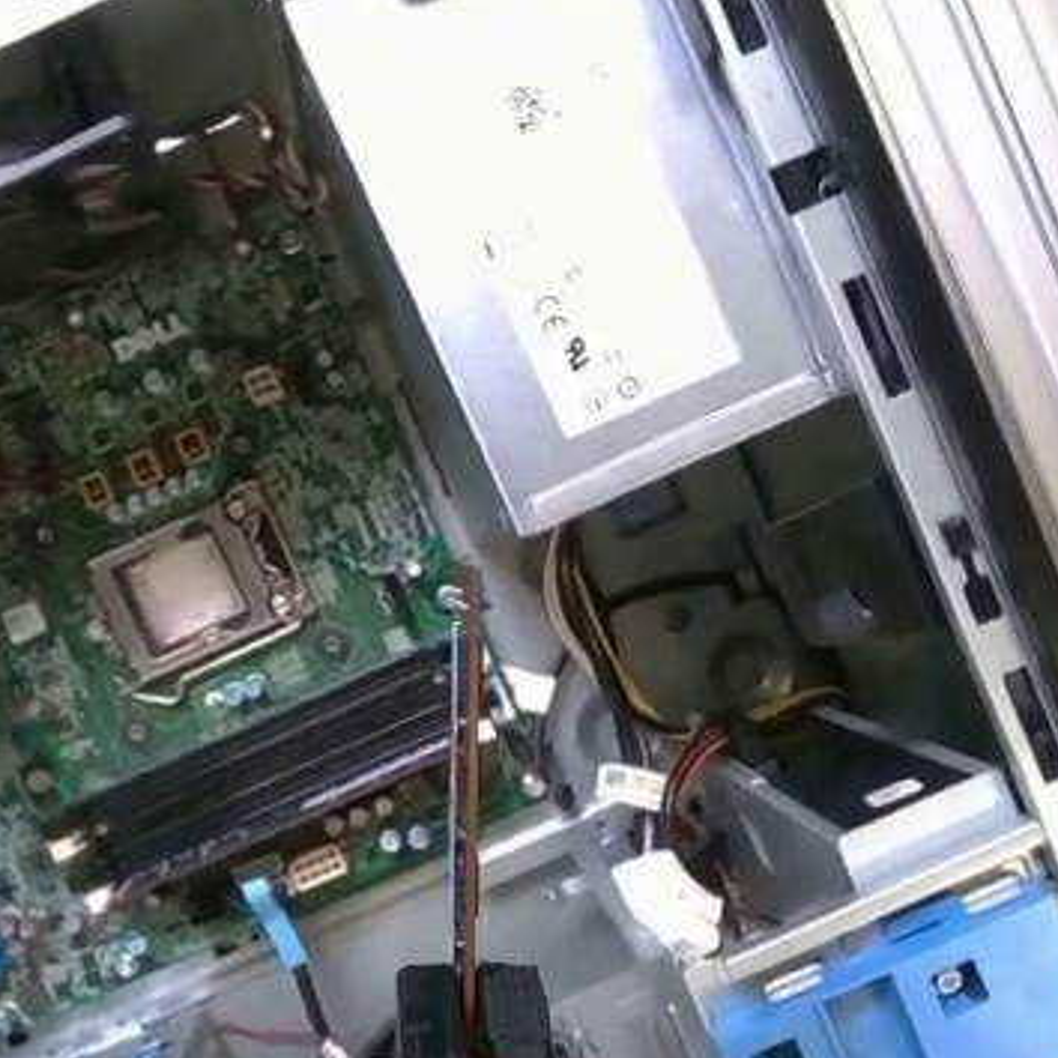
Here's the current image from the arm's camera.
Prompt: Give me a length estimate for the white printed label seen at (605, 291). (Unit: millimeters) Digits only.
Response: 75

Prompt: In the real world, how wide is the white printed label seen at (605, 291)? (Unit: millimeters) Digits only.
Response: 42

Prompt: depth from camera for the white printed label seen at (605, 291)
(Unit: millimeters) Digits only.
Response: 260

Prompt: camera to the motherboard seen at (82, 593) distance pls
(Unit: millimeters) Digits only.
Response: 409

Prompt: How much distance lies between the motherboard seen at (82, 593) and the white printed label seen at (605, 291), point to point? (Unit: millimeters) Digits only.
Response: 221

